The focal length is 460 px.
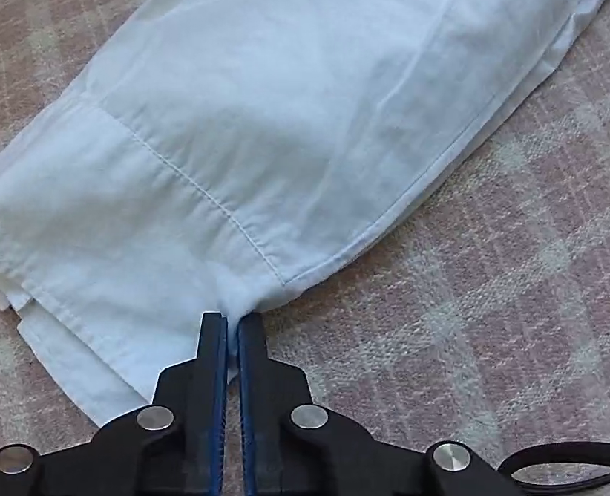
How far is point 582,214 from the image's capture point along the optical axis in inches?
5.90

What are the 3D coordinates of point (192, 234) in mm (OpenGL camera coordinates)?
(-32, 4, -128)

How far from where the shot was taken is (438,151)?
146mm

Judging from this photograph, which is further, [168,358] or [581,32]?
[581,32]

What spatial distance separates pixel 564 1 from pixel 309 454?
8.01 inches

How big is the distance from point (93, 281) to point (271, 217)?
0.189 feet

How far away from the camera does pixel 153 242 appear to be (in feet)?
0.419

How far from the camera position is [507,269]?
145mm

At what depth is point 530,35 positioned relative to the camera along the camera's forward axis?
0.503ft

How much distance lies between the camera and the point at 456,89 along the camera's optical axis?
145 mm

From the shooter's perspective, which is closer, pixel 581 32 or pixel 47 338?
pixel 47 338

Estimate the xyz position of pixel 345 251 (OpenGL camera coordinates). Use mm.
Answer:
(12, -1, -138)

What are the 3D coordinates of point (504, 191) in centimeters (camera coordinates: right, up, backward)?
(7.2, 1.8, -15.2)

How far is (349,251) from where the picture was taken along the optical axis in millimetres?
138

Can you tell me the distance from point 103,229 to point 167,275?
0.024 m

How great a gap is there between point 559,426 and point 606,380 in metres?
0.026

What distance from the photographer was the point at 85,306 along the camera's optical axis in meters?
0.126

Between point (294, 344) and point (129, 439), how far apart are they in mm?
75

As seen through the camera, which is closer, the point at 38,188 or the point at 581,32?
the point at 38,188

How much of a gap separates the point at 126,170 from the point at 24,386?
0.084 meters

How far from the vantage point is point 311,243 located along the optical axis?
0.135m
